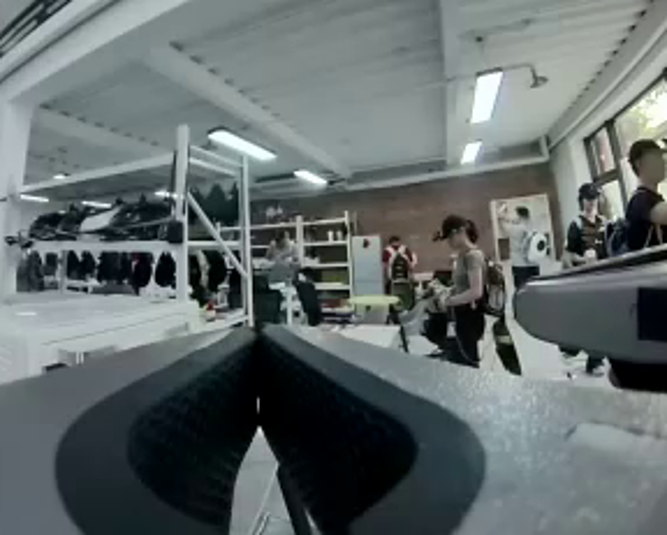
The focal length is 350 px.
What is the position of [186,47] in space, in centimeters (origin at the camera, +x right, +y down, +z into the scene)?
(-101.0, -150.8, 196.3)

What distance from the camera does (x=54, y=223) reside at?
1.931 m

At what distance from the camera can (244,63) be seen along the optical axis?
229.6 cm

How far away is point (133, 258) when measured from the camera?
2.358 m

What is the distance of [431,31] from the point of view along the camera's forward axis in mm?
2123

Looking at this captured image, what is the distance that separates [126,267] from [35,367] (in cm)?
228.3

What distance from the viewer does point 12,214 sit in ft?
6.827

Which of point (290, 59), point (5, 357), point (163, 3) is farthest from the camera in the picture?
point (290, 59)

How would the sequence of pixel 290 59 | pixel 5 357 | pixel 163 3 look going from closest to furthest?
pixel 5 357 → pixel 163 3 → pixel 290 59

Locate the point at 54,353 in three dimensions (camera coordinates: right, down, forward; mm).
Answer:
(-390, 153, 431)

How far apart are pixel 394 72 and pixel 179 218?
2.294 m

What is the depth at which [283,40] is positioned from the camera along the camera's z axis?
2.055m

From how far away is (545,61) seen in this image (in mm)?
2703

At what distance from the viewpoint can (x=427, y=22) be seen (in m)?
2.004

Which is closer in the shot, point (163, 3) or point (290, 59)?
point (163, 3)

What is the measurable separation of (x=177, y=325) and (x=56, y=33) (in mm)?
2340

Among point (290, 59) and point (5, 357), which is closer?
point (5, 357)

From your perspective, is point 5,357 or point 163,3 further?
point 163,3

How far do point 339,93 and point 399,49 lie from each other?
2.778 feet

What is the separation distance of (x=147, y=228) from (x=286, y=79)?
5.958 feet

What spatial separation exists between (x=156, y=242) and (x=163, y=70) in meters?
1.320

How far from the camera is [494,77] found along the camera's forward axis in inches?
88.59

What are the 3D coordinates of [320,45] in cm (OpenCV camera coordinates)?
(-4.0, -156.8, 217.4)
